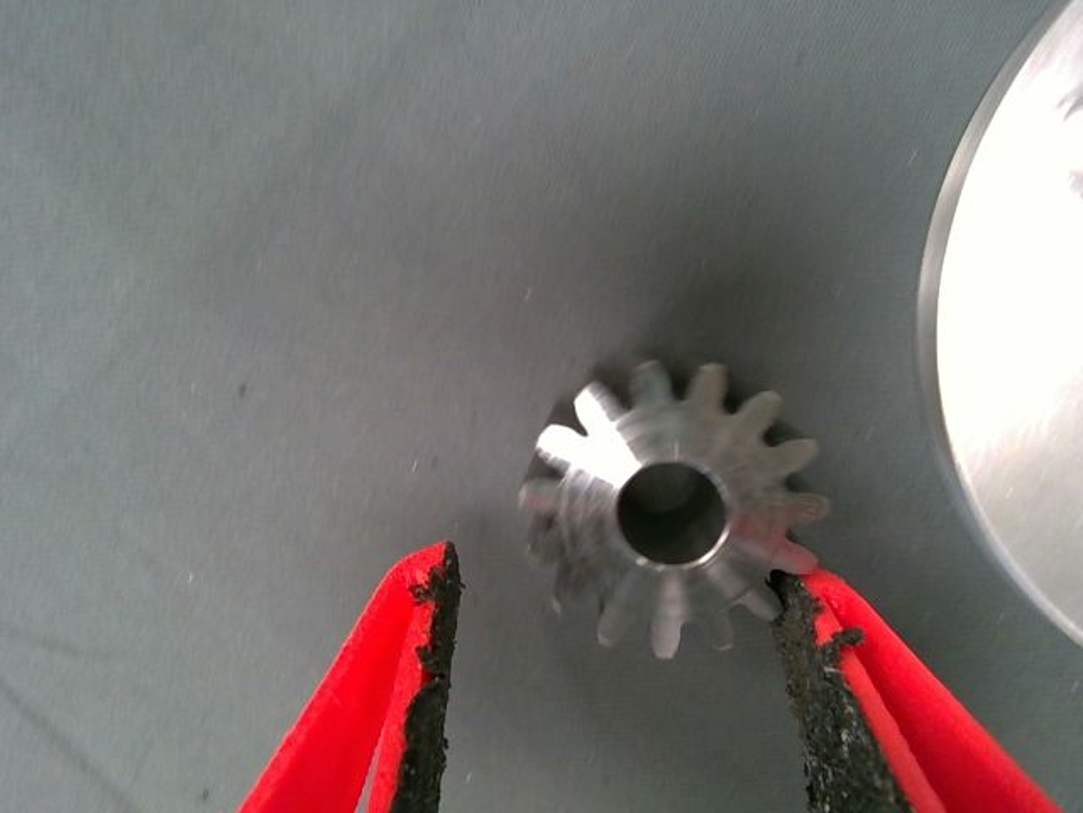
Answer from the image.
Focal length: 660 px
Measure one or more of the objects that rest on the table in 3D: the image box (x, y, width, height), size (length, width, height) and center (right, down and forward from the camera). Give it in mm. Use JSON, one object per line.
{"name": "metal bevel gear", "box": [520, 362, 309, 297], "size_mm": [47, 39, 22], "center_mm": [19, 15, 102]}

